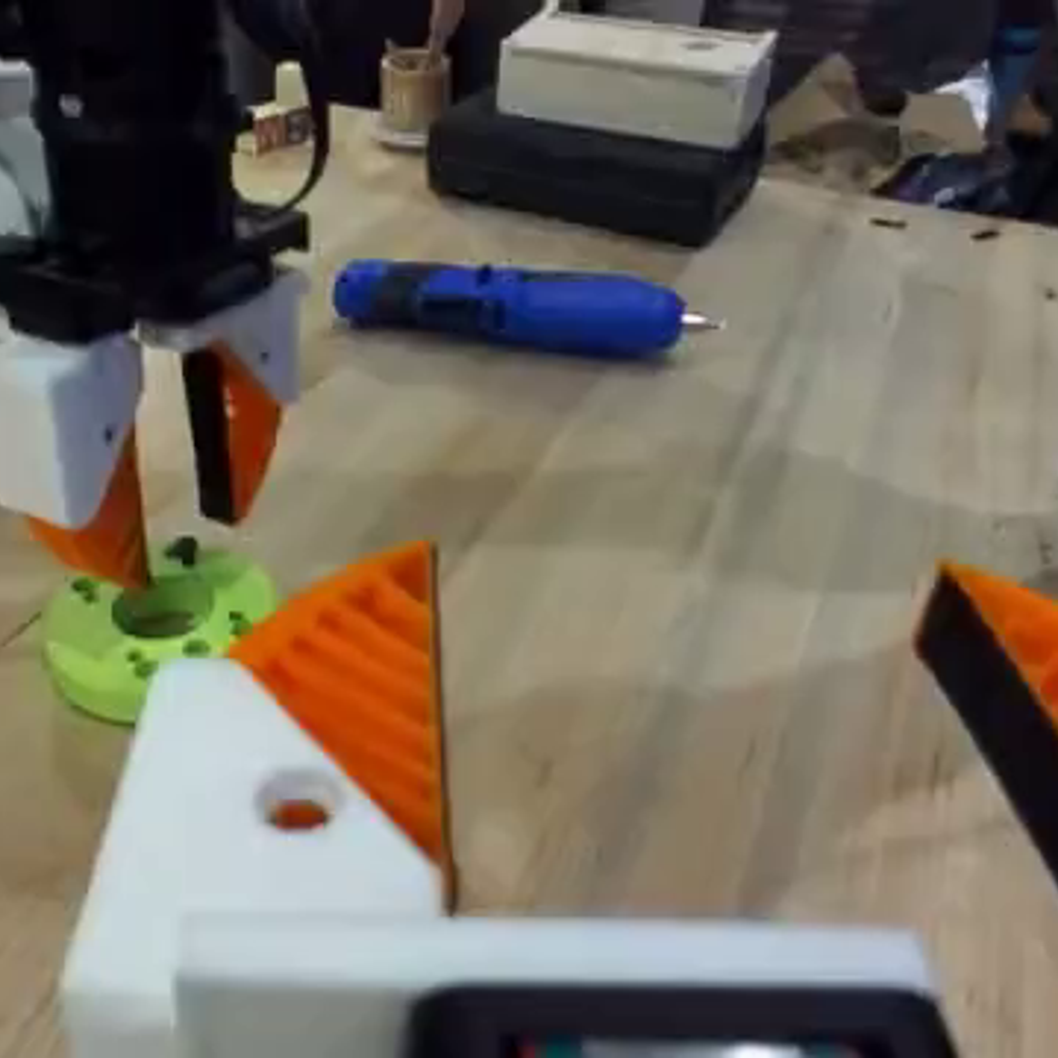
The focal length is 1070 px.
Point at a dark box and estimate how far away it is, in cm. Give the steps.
Position in the image: (603, 163)
Endpoints: (427, 148), (748, 191)
Apparent span = sqrt((748 - 427)**2 + (191 - 148)**2) = 324 px
Actual span ~ 24.8 cm
Depth = focal length * actual span / apparent span = 1070 * 24.8 / 324 = 81.9 cm
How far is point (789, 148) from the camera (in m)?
1.14
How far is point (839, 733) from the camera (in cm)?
39.7
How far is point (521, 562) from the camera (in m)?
0.47
